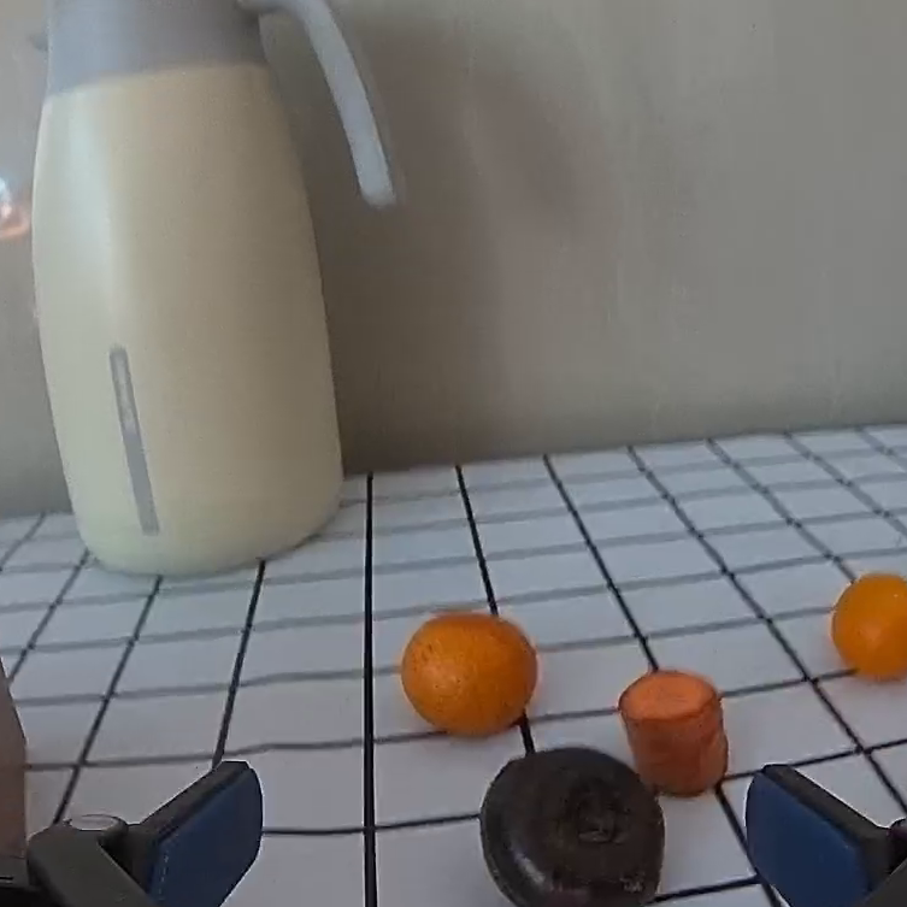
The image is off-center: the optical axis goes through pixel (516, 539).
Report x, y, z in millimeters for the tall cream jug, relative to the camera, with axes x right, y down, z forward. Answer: (-130, -98, 336)
